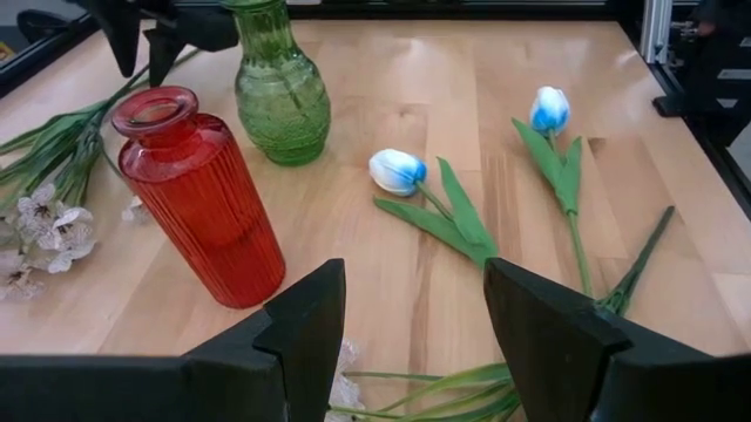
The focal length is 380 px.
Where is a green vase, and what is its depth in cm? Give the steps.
Pixel: (279, 95)
Edges: (235, 86), (320, 74)
Size in the image = sqrt((320 - 235)^2 + (86 - 74)^2) = 86 px
True size ≈ 6.4 cm
Distance from the camera = focal length * true size / size in the image = 380 * 6.4 / 86 = 28.3 cm
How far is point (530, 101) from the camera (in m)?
0.382
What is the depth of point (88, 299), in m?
0.255
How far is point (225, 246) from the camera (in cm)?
20.2
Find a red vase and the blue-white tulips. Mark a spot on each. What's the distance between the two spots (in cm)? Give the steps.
Red vase: at (202, 201), depth ≈ 17.7 cm
Blue-white tulips: at (397, 172), depth ≈ 29.1 cm
Gap in the image plane ≈ 10.0 cm
Depth gap = 29.1 - 17.7 = 11.4 cm
Total distance = sqrt(gap in the image plane^2 + depth gap^2) = sqrt(10.0^2 + 11.4^2) = 15.2 cm
